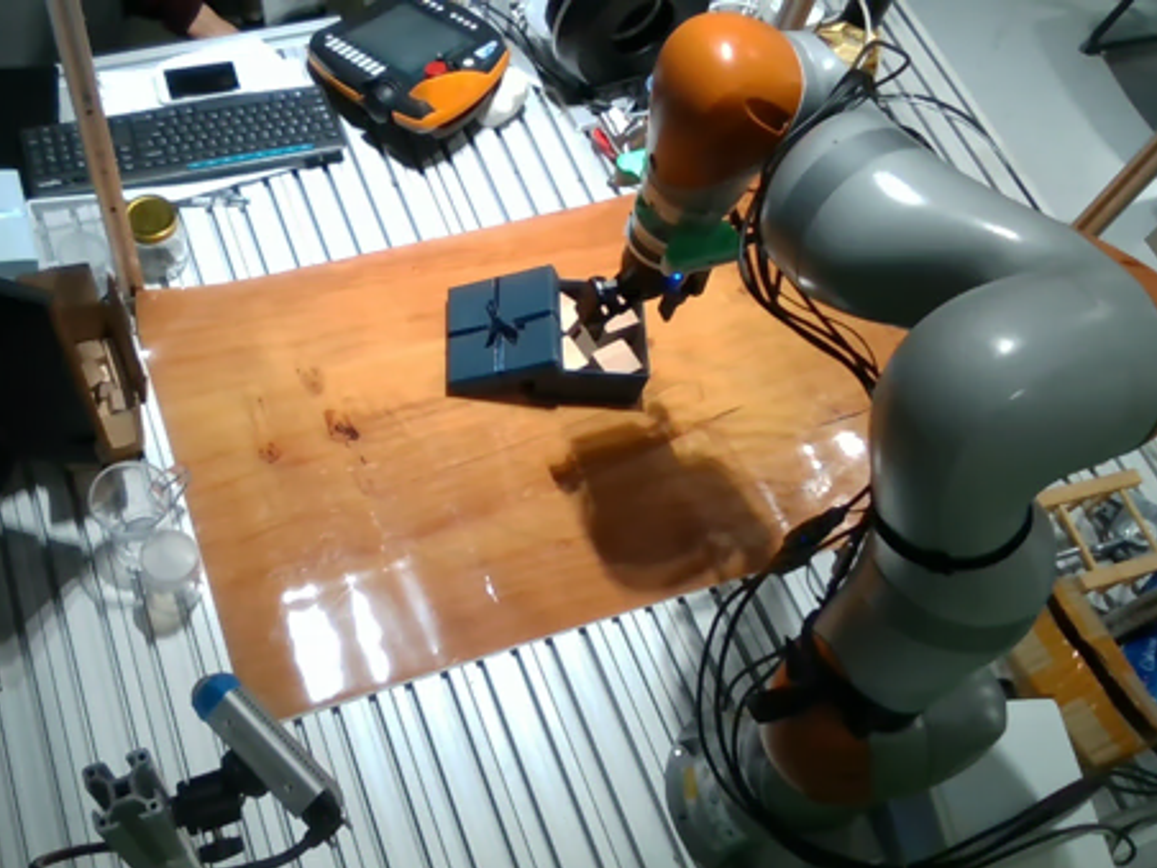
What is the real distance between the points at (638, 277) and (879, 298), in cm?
39.4
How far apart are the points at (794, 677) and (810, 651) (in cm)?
2.6
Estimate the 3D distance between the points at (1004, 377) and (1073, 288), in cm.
8.7
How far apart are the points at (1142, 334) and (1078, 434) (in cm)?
7.3
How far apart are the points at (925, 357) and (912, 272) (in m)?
0.12
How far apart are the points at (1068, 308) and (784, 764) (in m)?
0.44
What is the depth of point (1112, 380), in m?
0.70
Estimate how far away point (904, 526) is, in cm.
80.3
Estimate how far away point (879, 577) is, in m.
0.88
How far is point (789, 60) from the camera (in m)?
0.97
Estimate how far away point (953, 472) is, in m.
0.72
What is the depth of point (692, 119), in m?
0.98
